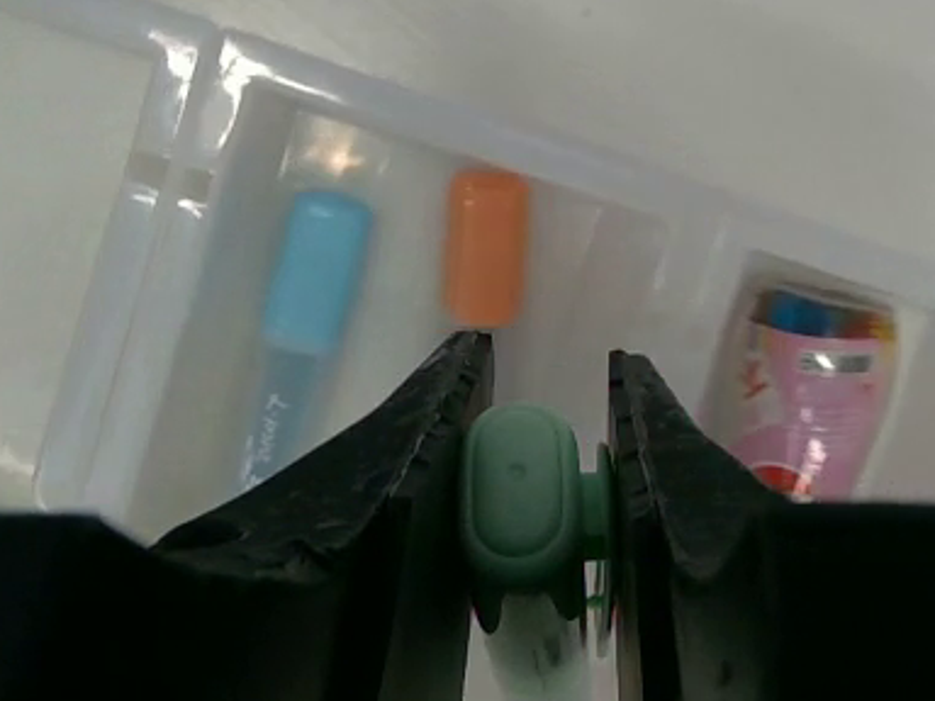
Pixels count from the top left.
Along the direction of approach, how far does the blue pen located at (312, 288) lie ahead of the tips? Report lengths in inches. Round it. About 3 in.
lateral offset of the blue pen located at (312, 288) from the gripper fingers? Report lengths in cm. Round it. 7 cm to the left.
